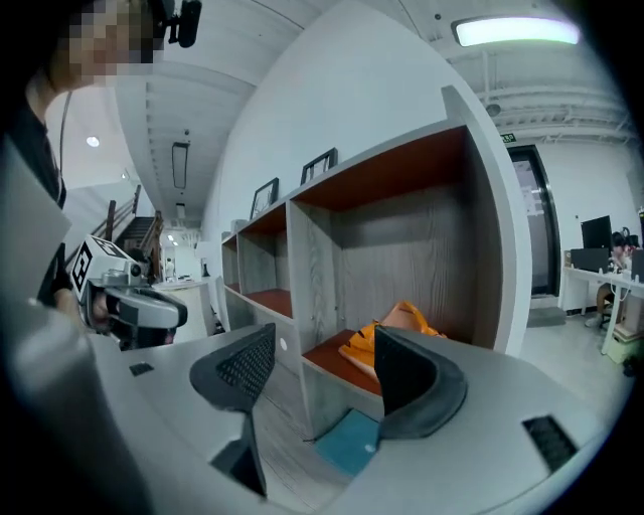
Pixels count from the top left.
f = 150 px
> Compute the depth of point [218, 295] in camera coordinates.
1551 millimeters.
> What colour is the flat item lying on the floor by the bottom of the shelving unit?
Teal blue
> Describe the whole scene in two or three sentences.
A gripper with two dark jaws points towards a wood-grain shelving unit against a white wall in an indoor workspace. A person with a blurred face stands on the left near another handheld device, with stairs further back. On the right there is a dark-framed door and a desk with monitors where people are sitting.
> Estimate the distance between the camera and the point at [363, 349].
188 millimeters.
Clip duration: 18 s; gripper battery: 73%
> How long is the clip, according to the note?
18 seconds
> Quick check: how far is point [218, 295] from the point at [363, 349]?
1896 millimeters.
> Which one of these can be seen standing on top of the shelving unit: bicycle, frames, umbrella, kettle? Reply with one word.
Frames
